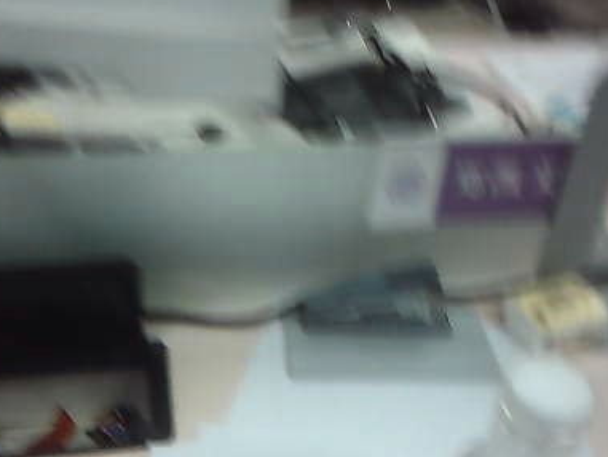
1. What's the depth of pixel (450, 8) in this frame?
~378.5 cm
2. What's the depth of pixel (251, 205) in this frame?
~61.2 cm
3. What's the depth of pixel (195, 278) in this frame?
~64.7 cm
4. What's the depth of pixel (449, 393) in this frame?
~60.6 cm
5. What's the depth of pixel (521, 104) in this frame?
~105.8 cm
